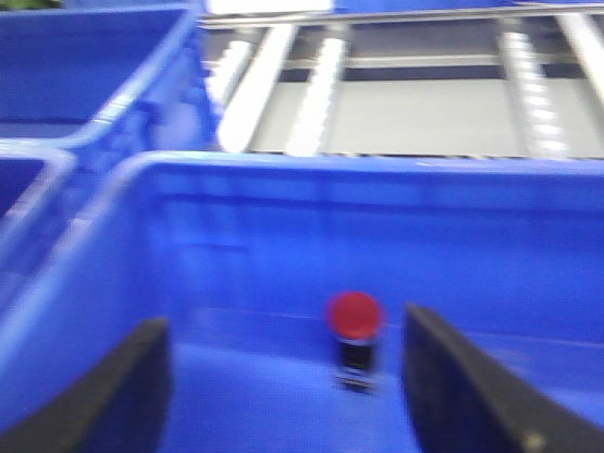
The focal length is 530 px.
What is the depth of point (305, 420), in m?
0.399
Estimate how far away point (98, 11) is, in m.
0.692
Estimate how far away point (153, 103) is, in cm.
51.6
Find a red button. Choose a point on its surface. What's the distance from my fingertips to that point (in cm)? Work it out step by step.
Where the fingertips would meet: pixel (287, 352), depth ≈ 11.7 cm
Red button: pixel (356, 316), depth ≈ 36.8 cm
Ahead = object depth - fingertip depth = 36.8 - 11.7 = 25.1 cm
Right of the fingertips ≈ 5.4 cm
Down from the fingertips ≈ 4.4 cm
Distance = √(ahead² + right² + down²) = √(25.1² + 5.4² + 4.4²) = 26.0 cm
